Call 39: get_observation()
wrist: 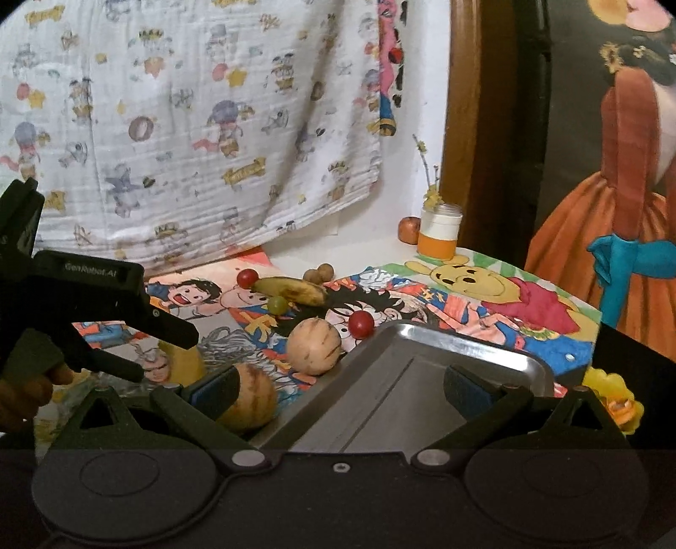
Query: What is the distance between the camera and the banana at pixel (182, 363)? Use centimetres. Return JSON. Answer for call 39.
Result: {"estimate_cm": 24.2}
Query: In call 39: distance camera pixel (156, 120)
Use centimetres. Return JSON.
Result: {"estimate_cm": 32.4}
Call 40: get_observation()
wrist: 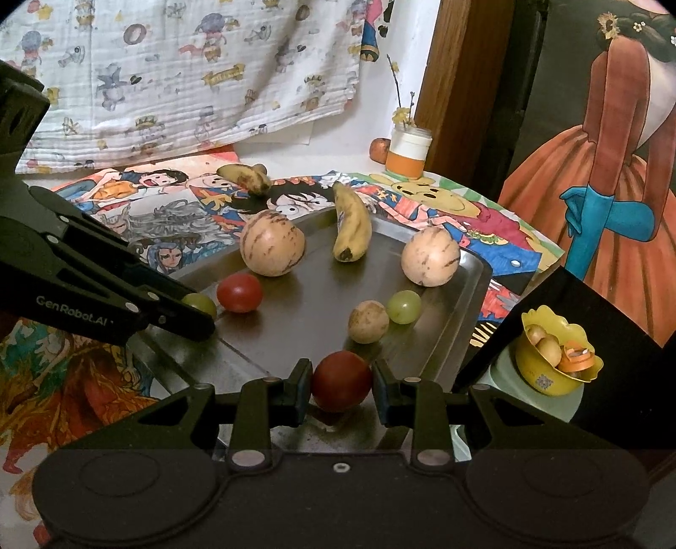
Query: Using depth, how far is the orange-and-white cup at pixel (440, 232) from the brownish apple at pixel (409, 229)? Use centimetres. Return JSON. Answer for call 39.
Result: {"estimate_cm": 10.0}
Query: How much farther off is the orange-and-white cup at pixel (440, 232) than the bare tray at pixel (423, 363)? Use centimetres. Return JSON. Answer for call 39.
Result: {"estimate_cm": 26.6}
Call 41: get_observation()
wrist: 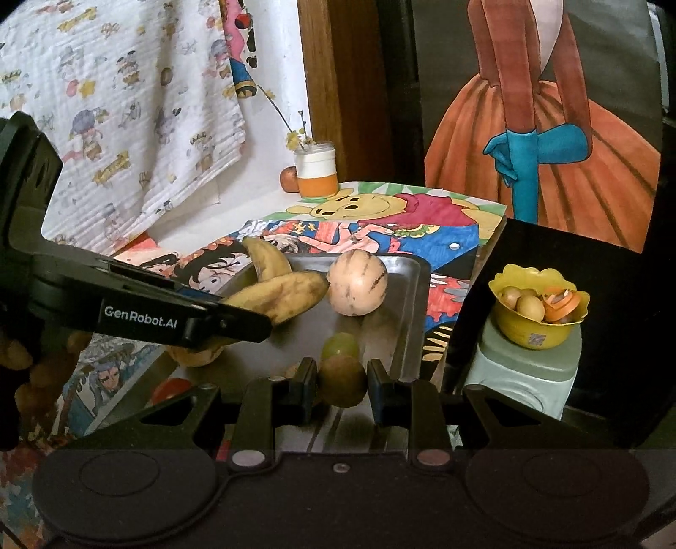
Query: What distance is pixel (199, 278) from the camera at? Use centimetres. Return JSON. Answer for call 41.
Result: {"estimate_cm": 36.8}
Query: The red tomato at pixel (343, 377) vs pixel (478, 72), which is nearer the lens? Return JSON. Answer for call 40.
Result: {"estimate": "red tomato at pixel (343, 377)"}
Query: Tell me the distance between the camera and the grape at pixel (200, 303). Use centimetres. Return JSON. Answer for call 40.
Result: {"estimate_cm": 18.5}
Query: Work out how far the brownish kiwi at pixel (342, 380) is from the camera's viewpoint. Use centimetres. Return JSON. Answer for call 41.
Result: {"estimate_cm": 13.8}
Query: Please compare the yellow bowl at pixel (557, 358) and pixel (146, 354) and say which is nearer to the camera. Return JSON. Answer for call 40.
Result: {"estimate": "pixel (146, 354)"}
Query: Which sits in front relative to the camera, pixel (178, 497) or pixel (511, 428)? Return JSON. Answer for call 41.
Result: {"estimate": "pixel (178, 497)"}
